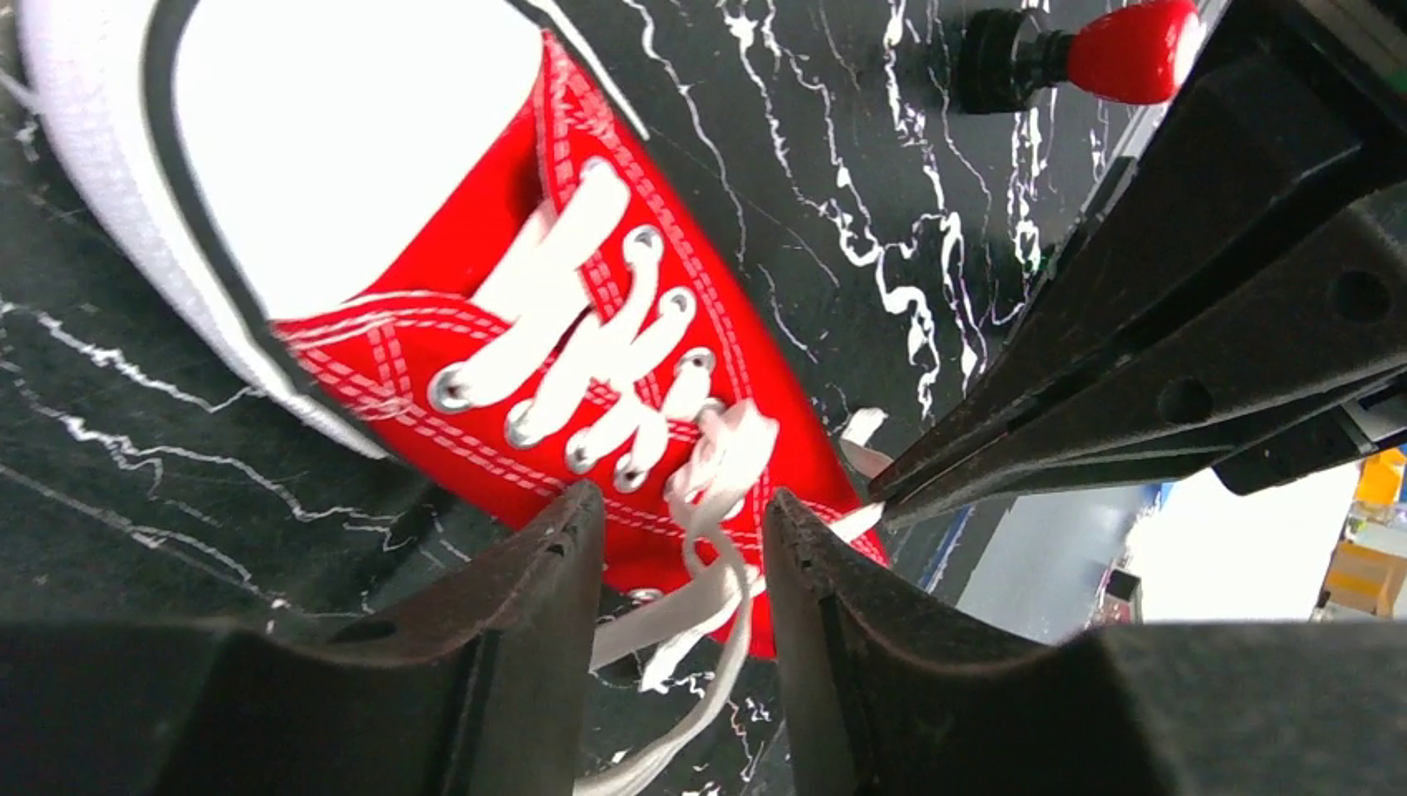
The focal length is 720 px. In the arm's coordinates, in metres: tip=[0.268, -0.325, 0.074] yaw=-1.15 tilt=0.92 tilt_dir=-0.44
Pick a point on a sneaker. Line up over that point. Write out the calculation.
Sneaker: at (374, 183)
Spot straight below the gripper: (640, 472)
Error right in the picture: about -0.050 m
Error up in the picture: about 0.062 m
Picture right, in the arm's axes = (cos(yaw), sin(yaw)) = (cos(-1.15), sin(-1.15)) = (0.408, -0.913)
Picture up, in the arm's axes = (-sin(yaw), cos(yaw)) = (0.913, 0.408)
Move = error right * picture right + error up * picture up = -0.050 * (0.408, -0.913) + 0.062 * (0.913, 0.408) = (0.036, 0.071) m
Goal = tip + move = (0.268, -0.325) + (0.036, 0.071) = (0.304, -0.254) m
Length of the move = sqrt(0.036^2 + 0.071^2) = 0.080 m
Lined up before moving (within 0.02 m)? 0.080 >= 0.02, so no
